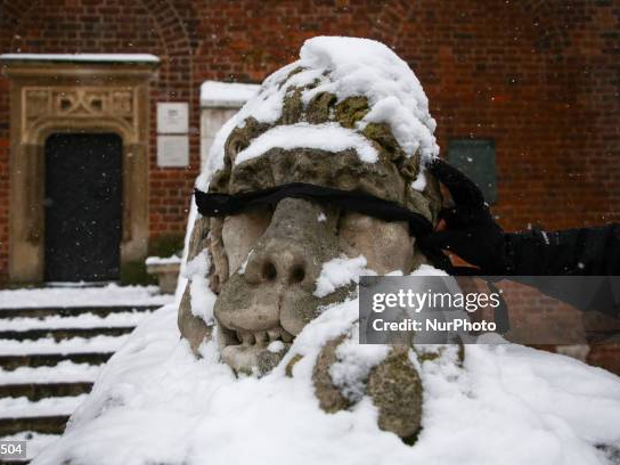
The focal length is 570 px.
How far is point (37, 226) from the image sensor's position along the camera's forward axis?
7.06 metres

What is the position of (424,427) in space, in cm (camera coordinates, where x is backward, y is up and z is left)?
(-135, -46, -27)

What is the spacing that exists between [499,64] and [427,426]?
7.29 meters

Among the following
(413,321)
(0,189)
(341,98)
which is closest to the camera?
(413,321)

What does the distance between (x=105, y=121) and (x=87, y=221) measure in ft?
4.32

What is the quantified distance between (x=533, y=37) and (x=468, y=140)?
166 cm

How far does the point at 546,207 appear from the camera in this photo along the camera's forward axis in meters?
7.71

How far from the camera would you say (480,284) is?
12.5ft

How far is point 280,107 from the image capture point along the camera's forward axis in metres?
1.87

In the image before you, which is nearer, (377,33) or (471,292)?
(471,292)

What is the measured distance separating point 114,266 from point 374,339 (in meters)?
6.58

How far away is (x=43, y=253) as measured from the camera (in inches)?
281

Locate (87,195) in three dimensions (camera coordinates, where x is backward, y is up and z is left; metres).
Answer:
(-7.37, 0.48, 2.90)

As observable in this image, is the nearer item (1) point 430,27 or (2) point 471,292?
(2) point 471,292

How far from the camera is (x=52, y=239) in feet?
23.9

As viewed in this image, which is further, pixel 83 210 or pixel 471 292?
pixel 83 210

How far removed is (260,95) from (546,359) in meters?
1.33

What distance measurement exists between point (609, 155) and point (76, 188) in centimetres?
709

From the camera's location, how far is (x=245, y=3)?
7.33 meters

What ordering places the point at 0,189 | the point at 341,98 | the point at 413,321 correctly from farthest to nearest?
the point at 0,189 → the point at 341,98 → the point at 413,321

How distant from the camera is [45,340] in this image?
4.92 metres

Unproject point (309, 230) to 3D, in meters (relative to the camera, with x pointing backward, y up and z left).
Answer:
(-1.66, 0.00, 0.00)

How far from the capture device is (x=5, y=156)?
6997 millimetres
